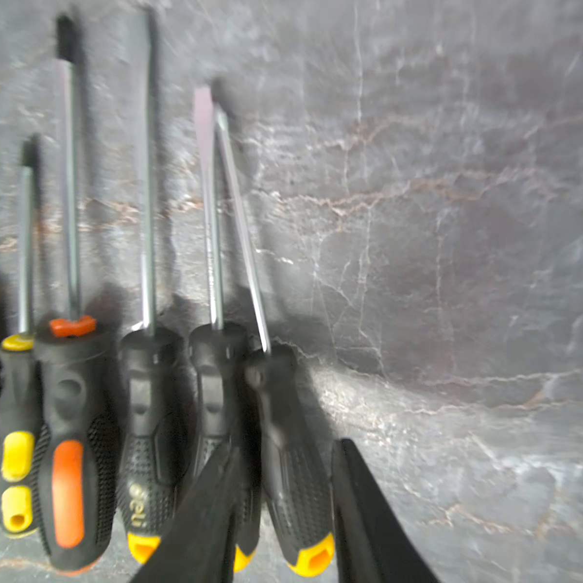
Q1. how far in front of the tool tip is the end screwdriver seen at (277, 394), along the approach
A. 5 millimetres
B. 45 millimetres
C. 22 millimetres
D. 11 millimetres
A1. C.

